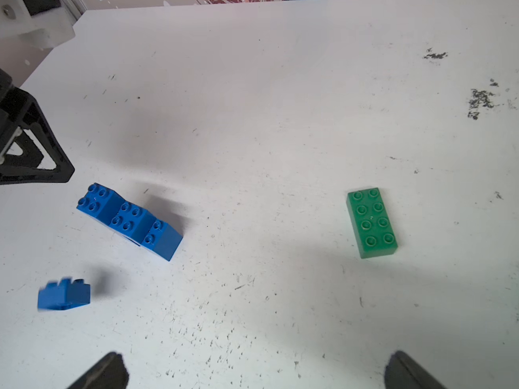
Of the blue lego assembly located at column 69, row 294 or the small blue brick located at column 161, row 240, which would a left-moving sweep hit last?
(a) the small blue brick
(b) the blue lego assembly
(b)
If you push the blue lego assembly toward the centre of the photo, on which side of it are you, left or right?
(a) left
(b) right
(a)
